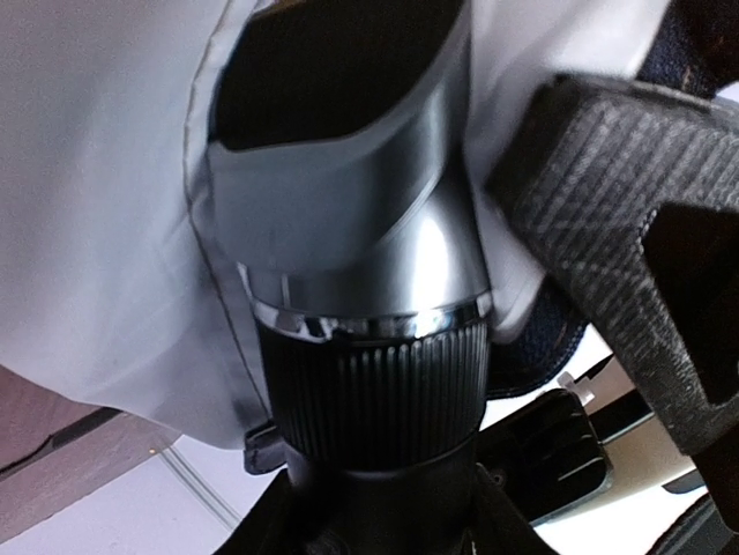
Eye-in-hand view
Question: Depth estimate for the point at (x=239, y=466), please.
Answer: 66.2 centimetres

Question: the depth at the point at (x=90, y=498)?
Answer: 44.0 centimetres

Question: What is the distance between the camera and the point at (x=120, y=503)?
Answer: 48.8 centimetres

Question: Is the point at (x=434, y=265) less than 2 centimetres out from the lens? (Y/N)
Answer: N

Question: Let me know the depth of the point at (x=308, y=231).
Answer: 4.8 centimetres

Question: Tell me: the point at (x=664, y=450) or the point at (x=325, y=67), which is nearer the camera?
Answer: The point at (x=325, y=67)

